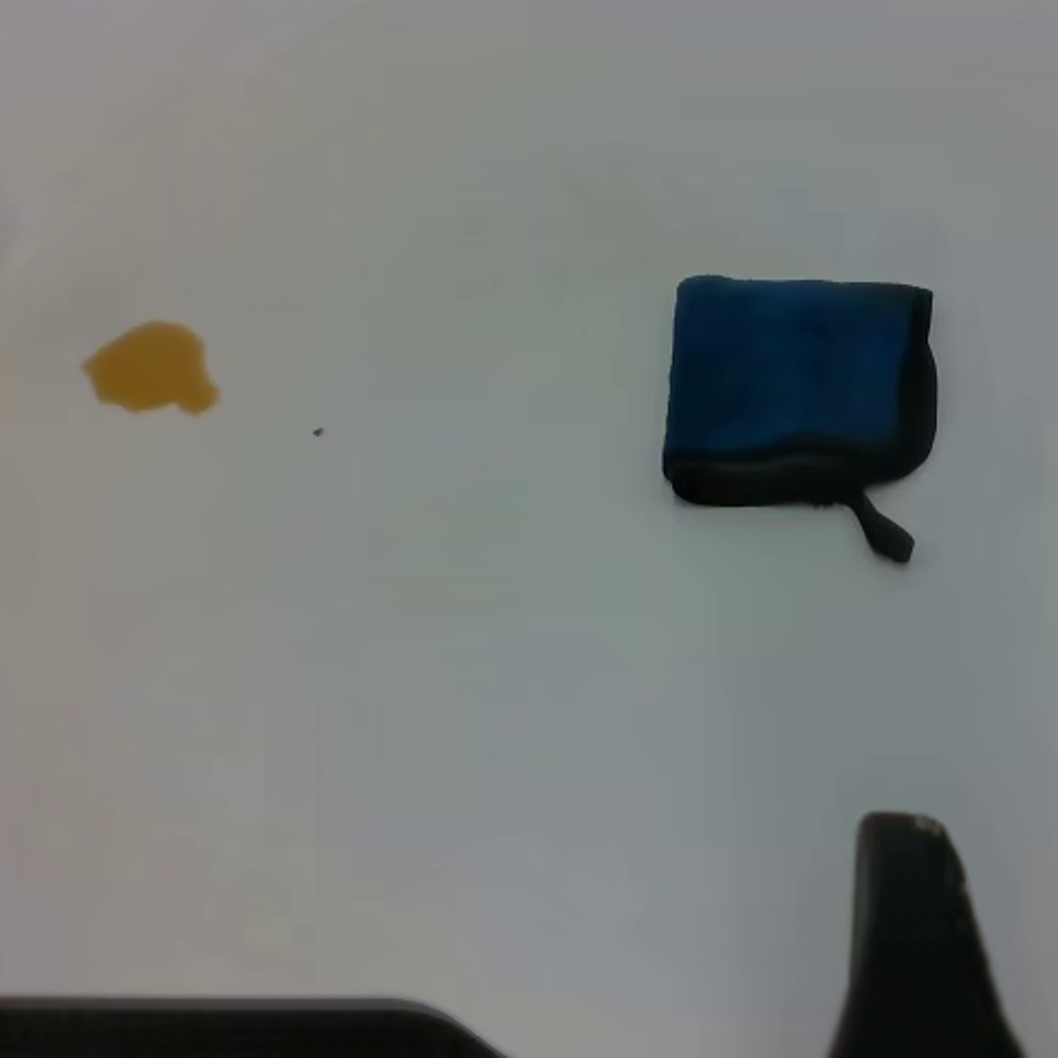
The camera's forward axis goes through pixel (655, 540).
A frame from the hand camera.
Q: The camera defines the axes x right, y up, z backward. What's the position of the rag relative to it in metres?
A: (0.060, 0.061, -0.565)
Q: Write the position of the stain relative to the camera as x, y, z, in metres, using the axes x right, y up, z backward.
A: (-0.229, 0.078, -0.616)
